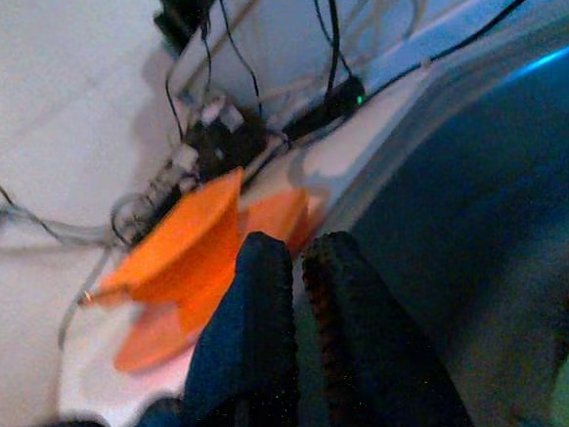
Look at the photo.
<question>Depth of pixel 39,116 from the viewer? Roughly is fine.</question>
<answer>About 0.76 metres</answer>
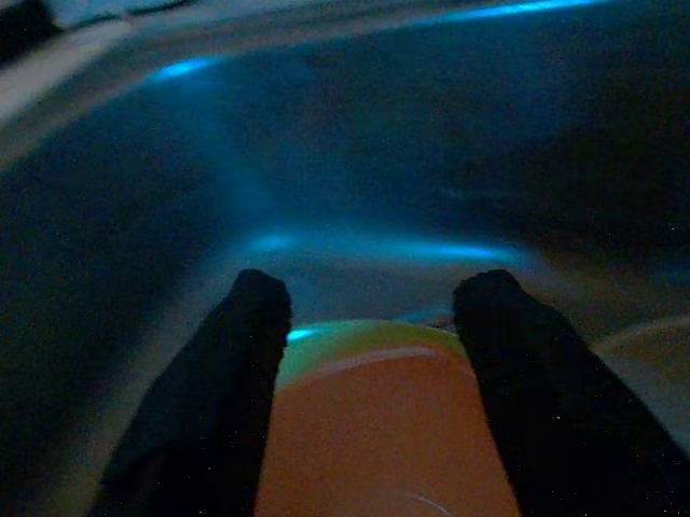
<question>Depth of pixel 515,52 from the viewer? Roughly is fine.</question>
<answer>About 0.21 metres</answer>
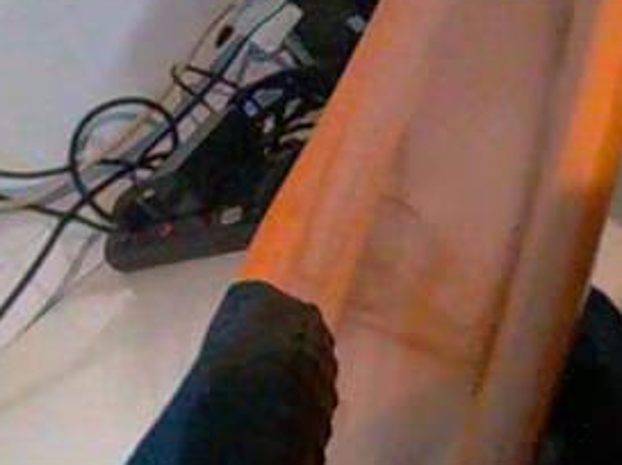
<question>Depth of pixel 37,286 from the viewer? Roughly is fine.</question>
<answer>About 0.81 metres</answer>
